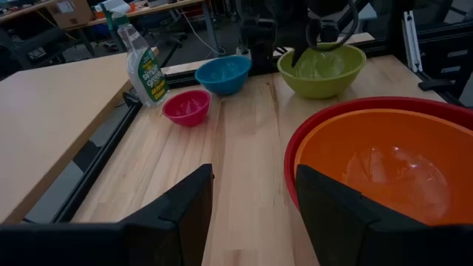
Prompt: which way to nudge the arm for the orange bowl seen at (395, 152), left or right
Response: right

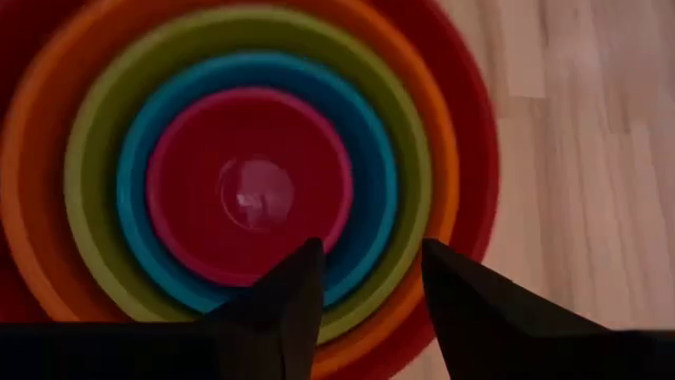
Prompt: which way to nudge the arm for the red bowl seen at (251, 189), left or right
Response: left

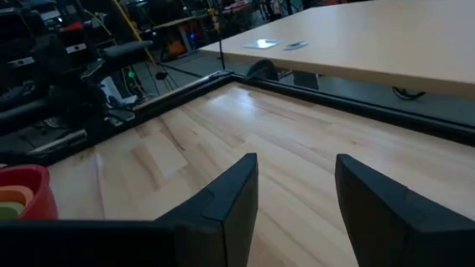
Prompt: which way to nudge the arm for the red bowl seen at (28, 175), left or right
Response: left

